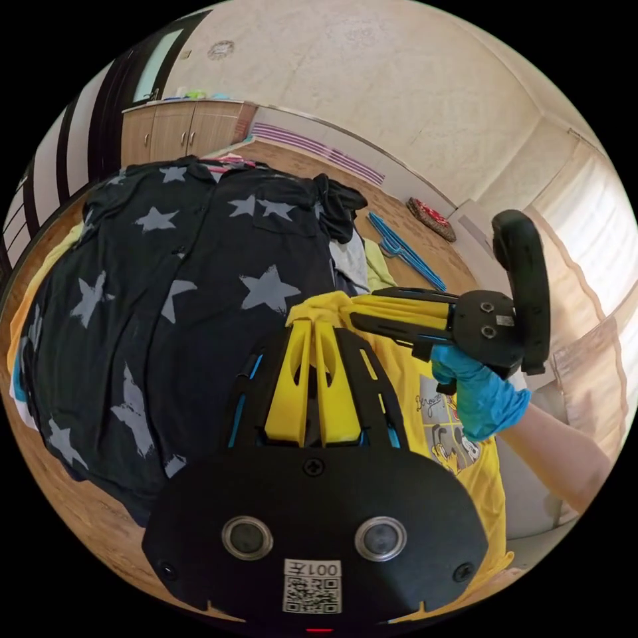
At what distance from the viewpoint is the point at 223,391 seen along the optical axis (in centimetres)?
16.8

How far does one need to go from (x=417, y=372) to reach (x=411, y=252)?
686 millimetres

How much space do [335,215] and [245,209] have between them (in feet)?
0.588

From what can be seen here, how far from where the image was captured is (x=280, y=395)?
74mm

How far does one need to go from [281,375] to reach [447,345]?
0.120m

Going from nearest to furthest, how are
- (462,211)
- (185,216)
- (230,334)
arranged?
(230,334)
(185,216)
(462,211)

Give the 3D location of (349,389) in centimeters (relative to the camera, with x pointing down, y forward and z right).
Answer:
(2.9, 7.8, 1.2)

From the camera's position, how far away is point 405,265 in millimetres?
695

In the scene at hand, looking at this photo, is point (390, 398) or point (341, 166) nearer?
point (390, 398)

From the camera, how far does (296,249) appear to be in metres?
0.292

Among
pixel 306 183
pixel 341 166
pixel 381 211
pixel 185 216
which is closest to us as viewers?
pixel 185 216

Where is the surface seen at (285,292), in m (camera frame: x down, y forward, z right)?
(-0.041, 0.249, -0.049)

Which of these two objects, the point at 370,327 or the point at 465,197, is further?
the point at 465,197

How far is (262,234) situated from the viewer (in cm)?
28.0

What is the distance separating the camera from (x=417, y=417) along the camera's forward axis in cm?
25.7

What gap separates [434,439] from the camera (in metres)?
0.249

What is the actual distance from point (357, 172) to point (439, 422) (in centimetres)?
209.5

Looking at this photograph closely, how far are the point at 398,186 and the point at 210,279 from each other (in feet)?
7.382

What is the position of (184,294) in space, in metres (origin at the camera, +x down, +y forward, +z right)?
(-0.030, 0.169, -0.148)

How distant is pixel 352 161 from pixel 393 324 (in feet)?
6.704

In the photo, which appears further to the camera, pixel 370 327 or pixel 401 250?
pixel 401 250

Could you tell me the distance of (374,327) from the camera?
0.492 feet

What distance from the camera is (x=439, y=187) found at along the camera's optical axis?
1.568m
